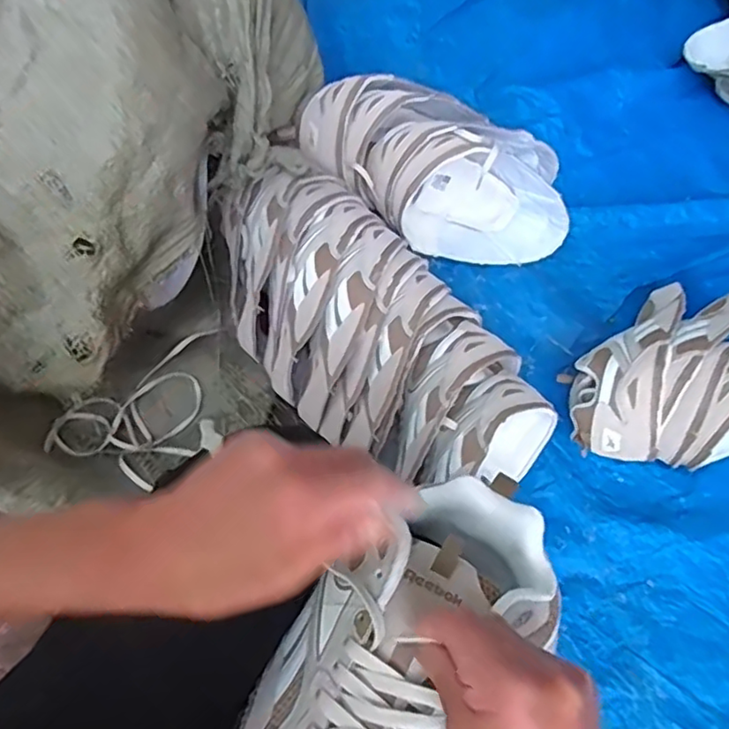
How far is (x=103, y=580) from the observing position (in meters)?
0.244

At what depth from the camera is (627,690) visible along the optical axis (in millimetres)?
662

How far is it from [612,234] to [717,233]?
14.1 centimetres

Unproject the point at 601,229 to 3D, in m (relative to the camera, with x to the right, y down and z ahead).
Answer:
(0.338, -0.192, 0.879)

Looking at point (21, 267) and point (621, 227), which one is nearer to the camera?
point (21, 267)

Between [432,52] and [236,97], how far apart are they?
1.551ft

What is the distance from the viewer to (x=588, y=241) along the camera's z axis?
2.861 feet

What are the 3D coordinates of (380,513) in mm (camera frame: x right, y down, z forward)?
(7, 64, 266)

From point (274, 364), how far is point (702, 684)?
583 millimetres

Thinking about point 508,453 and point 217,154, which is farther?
point 508,453

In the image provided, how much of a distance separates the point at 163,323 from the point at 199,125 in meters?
0.307

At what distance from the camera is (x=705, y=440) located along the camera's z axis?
654mm

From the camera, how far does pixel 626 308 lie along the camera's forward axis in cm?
83.6

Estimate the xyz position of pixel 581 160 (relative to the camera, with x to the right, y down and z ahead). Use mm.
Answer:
(330, -311, 937)

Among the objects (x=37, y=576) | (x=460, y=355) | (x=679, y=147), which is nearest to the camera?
(x=37, y=576)

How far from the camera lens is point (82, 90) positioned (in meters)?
0.526

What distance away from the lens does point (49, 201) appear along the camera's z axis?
54.1 centimetres

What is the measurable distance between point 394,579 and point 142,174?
0.420 m

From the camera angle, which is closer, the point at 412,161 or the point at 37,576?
the point at 37,576

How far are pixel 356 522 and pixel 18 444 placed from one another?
1.726ft

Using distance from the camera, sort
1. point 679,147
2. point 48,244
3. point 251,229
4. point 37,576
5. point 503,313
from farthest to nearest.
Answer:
1. point 679,147
2. point 503,313
3. point 251,229
4. point 48,244
5. point 37,576

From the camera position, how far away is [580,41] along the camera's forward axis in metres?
1.004

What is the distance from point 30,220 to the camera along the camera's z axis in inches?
21.87
